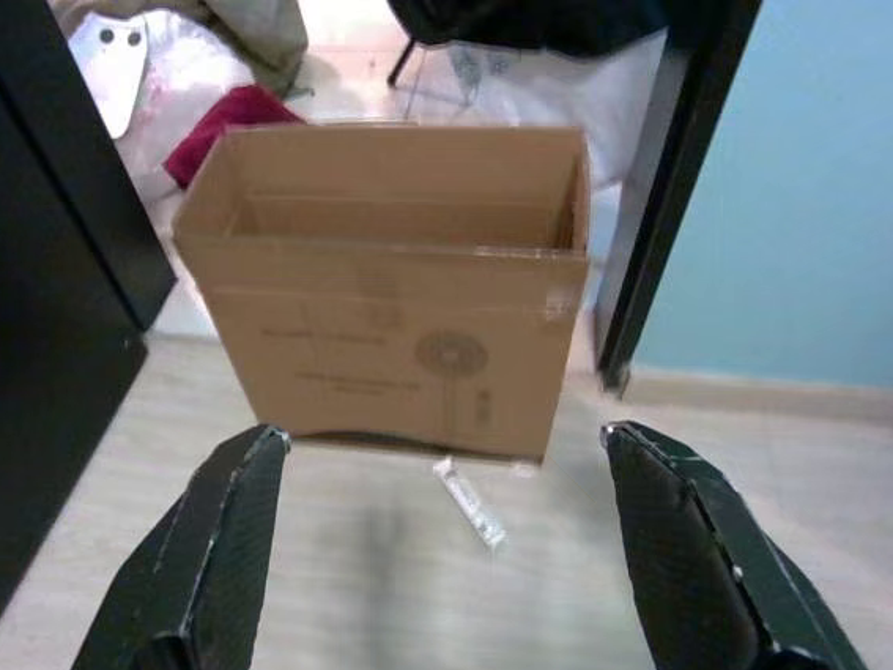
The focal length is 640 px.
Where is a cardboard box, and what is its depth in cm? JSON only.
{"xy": [397, 339], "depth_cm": 70.7}
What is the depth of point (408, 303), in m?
0.654
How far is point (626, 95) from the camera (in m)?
0.857
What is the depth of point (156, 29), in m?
1.216
